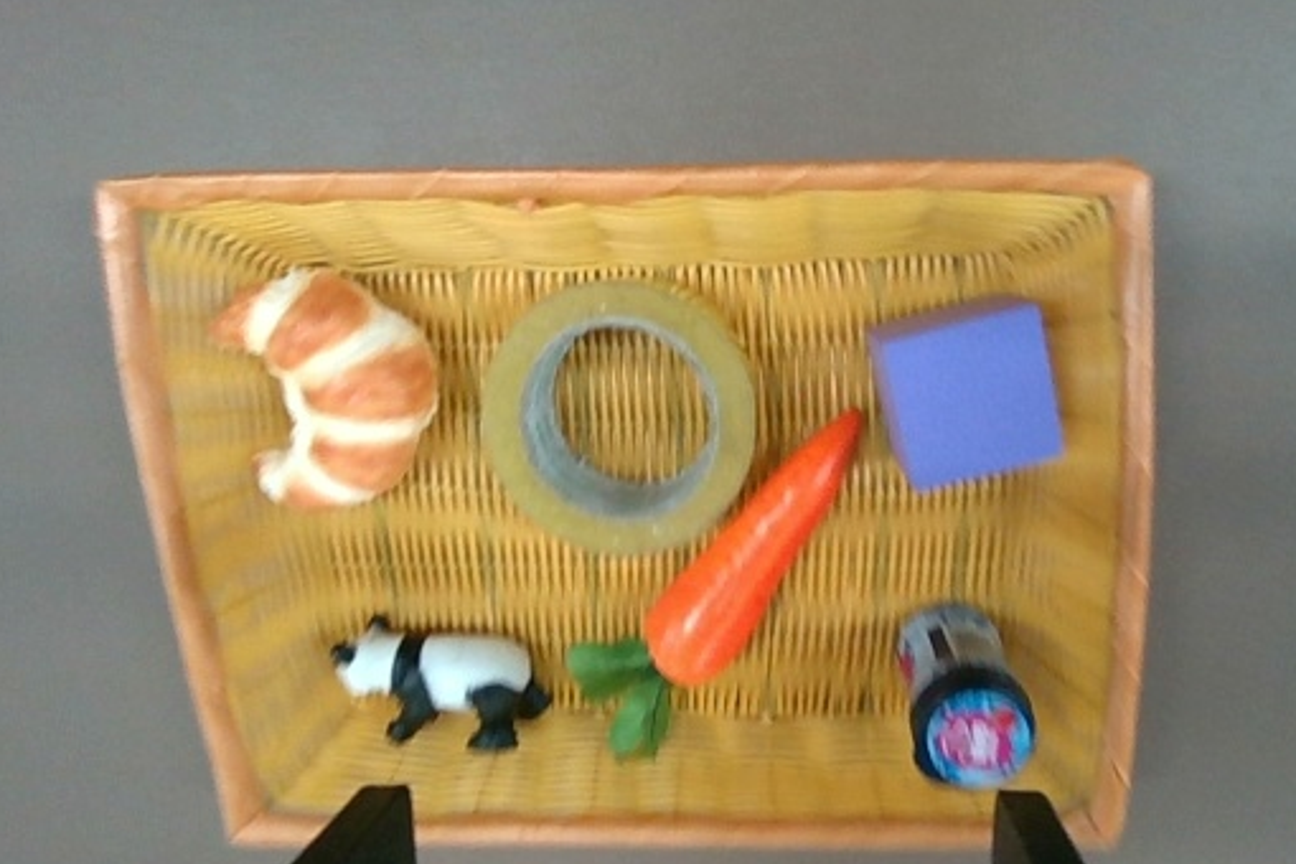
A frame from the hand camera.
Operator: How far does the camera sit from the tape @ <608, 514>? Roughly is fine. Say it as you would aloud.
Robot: Forty centimetres
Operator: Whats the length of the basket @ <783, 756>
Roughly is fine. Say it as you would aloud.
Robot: Forty centimetres
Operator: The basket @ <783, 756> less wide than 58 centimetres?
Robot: Yes
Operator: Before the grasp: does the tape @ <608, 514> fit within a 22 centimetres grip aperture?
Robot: Yes
